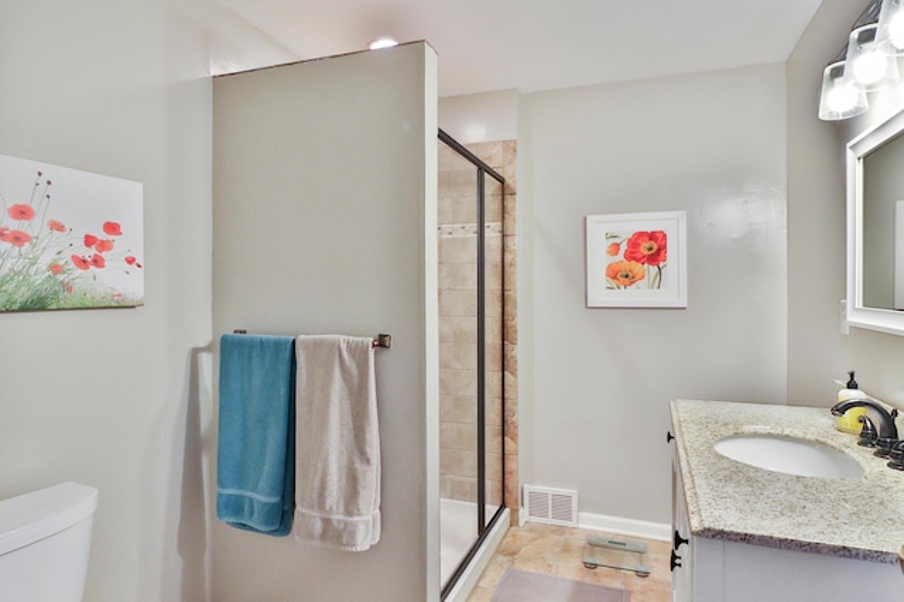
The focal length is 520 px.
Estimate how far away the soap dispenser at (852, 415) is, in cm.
166.0
